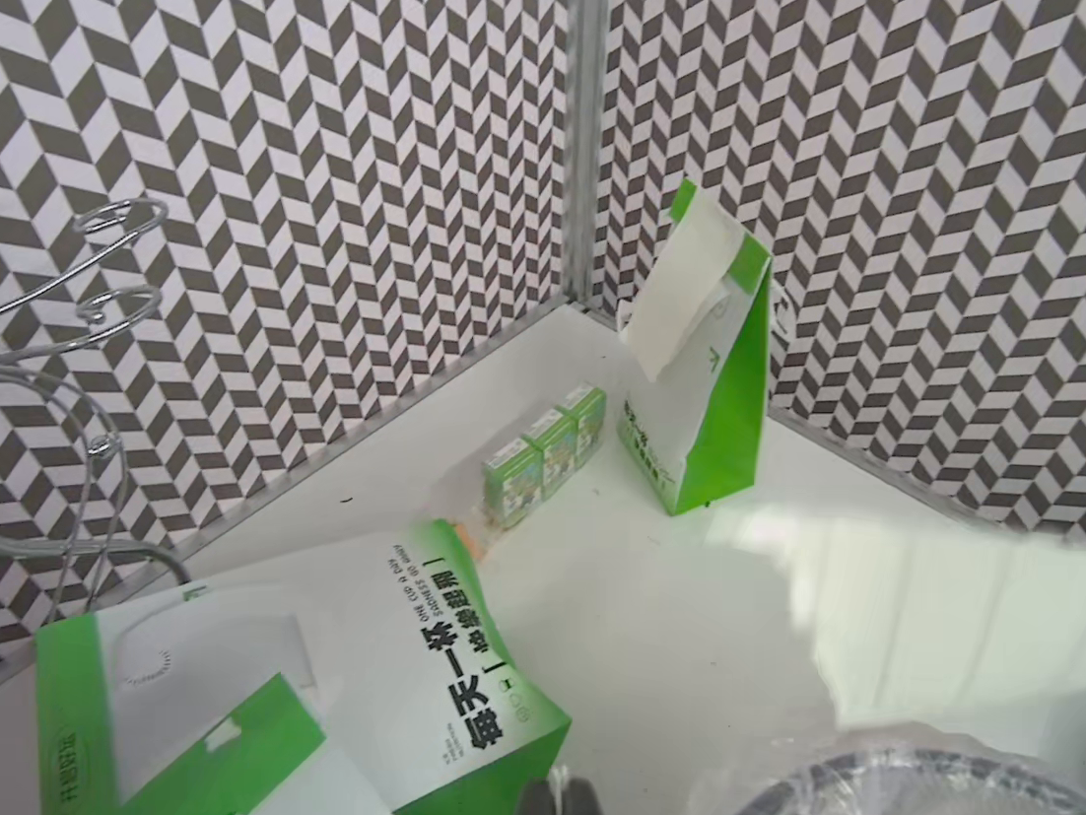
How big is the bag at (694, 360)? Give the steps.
Actual size: about 27.5 cm
Edge pixels: (692, 508), (698, 190)
Size in the image = sqrt((698 - 692)^2 + (508 - 190)^2) = 318 px
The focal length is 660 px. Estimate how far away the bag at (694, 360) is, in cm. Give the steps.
Depth = focal length * actual size / size in the image = 660 * 27.5 / 318 = 57.1 cm
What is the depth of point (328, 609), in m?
0.440
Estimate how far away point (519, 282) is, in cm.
82.3
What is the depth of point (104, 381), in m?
0.519
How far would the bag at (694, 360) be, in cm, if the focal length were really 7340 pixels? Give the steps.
Depth = focal length * actual size / size in the image = 7340 * 27.5 / 318 = 634.7 cm
